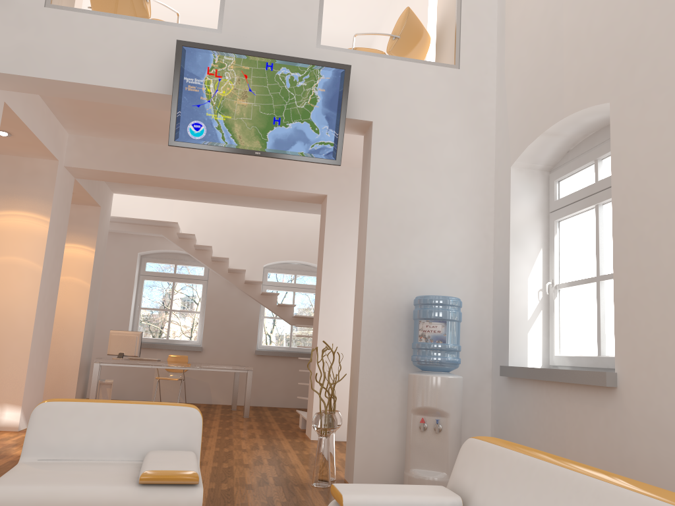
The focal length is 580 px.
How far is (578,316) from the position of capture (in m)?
4.73

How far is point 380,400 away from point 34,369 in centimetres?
416

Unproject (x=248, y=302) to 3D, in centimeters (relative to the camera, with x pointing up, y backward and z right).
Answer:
(-93, -1091, -166)

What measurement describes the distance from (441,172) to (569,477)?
11.1 feet

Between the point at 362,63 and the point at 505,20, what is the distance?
136cm

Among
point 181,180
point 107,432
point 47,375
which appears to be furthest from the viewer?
point 47,375

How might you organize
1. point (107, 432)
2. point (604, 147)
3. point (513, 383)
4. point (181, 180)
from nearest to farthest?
point (107, 432), point (604, 147), point (513, 383), point (181, 180)

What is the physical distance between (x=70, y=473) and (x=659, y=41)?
3.77m

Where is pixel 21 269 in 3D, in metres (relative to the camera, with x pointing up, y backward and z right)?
(-0.18, -6.43, -3.48)

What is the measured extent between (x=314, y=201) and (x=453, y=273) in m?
3.25

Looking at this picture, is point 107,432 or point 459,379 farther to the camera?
point 459,379

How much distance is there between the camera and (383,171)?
16.3 ft

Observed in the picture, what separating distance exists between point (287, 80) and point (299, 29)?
0.64 m

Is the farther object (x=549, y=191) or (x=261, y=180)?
(x=261, y=180)

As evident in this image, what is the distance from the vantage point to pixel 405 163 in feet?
16.4

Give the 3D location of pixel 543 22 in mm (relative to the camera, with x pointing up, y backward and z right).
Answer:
(1776, -4507, 1588)

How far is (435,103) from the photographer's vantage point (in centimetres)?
515

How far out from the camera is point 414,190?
4.98m

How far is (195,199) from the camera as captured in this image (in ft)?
31.7

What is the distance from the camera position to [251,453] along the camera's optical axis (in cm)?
572

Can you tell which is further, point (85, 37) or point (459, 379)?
point (85, 37)

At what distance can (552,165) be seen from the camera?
481 cm

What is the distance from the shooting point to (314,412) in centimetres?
694
